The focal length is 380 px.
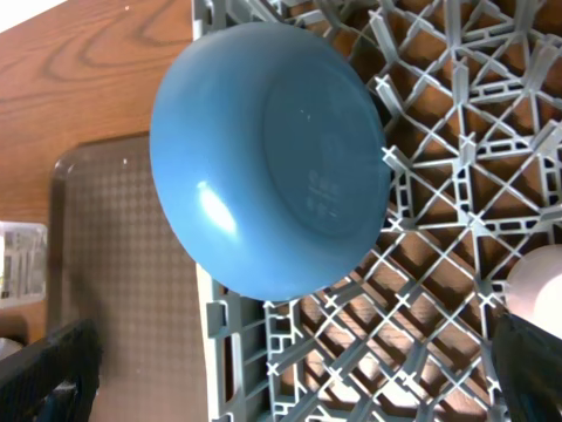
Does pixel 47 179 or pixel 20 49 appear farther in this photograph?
pixel 20 49

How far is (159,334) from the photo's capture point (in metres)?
0.470

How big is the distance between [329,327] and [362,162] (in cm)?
18.1

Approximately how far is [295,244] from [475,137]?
207 mm

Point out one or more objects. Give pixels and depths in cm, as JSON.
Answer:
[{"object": "blue plate", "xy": [268, 164], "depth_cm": 20.9}]

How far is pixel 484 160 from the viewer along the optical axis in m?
0.315

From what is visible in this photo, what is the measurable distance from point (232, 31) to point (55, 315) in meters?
0.510

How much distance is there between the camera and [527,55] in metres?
0.301

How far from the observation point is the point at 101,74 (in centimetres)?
55.1

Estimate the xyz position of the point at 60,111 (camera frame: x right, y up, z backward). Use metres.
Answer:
(-0.332, 0.150, -0.586)

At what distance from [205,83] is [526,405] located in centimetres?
19.3

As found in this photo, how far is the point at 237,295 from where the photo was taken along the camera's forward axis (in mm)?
355

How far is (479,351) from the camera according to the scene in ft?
1.022

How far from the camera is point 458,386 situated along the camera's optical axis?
0.305 metres

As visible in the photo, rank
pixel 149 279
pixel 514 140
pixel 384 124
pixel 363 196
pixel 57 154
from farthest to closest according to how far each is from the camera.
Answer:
pixel 57 154 > pixel 149 279 > pixel 384 124 > pixel 514 140 > pixel 363 196

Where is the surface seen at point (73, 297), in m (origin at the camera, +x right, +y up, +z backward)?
(-0.289, -0.120, -0.543)

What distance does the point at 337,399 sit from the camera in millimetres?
363

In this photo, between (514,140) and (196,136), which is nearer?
(196,136)
